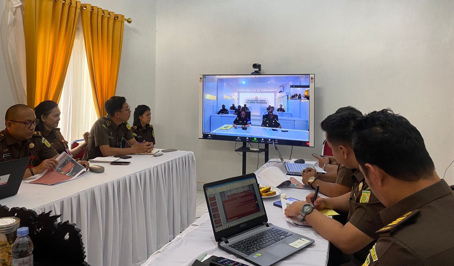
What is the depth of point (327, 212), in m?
1.49
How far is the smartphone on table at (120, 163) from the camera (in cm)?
265.4
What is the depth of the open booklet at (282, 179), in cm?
201.4
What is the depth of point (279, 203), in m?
1.64
